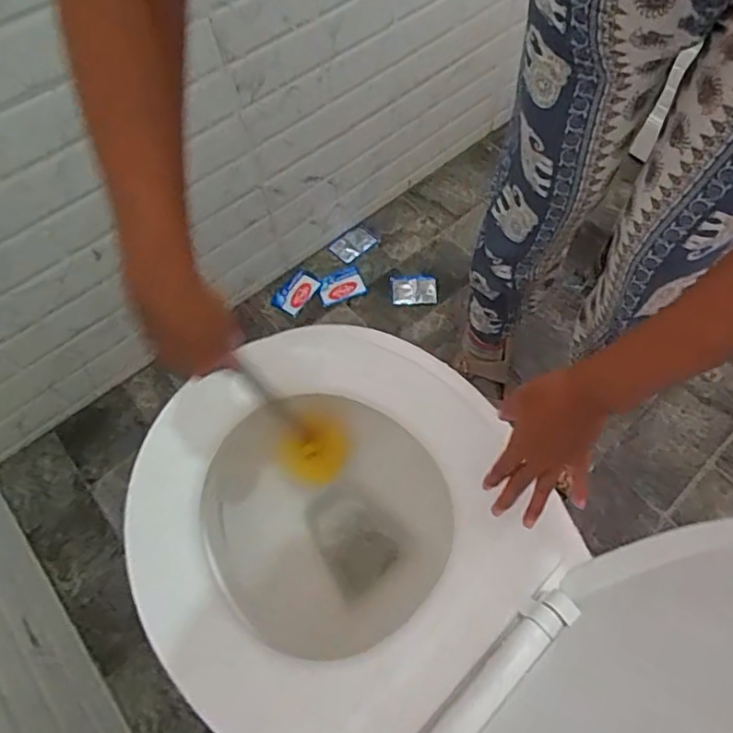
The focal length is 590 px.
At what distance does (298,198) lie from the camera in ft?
3.379

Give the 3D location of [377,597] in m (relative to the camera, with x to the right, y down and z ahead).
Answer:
(0.018, 0.297, 0.798)

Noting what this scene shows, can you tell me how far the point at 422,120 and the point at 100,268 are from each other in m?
0.640

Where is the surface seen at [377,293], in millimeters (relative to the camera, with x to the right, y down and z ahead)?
(24, -146, 1146)

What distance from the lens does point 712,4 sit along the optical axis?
1.270 feet

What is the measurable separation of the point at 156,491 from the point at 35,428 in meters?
0.525

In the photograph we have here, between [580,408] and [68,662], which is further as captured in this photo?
[68,662]

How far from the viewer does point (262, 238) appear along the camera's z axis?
40.59 inches

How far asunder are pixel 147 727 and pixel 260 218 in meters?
0.748

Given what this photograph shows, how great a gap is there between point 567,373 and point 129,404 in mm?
837

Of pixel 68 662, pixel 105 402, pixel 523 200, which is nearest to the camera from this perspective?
pixel 523 200

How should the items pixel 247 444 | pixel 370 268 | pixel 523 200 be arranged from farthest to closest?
pixel 370 268, pixel 247 444, pixel 523 200

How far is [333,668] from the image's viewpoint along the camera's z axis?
535 millimetres

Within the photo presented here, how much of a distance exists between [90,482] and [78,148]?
54.0cm

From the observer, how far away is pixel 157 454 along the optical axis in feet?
1.984

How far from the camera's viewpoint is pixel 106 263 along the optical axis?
85.2cm

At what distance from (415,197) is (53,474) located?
2.751 feet

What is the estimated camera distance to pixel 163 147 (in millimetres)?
347

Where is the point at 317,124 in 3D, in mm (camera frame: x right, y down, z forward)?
(-78, -393, 922)

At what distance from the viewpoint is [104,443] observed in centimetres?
104.0

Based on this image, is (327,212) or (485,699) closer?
(485,699)

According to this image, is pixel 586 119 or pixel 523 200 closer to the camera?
pixel 586 119

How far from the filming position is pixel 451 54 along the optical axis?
101.2 cm
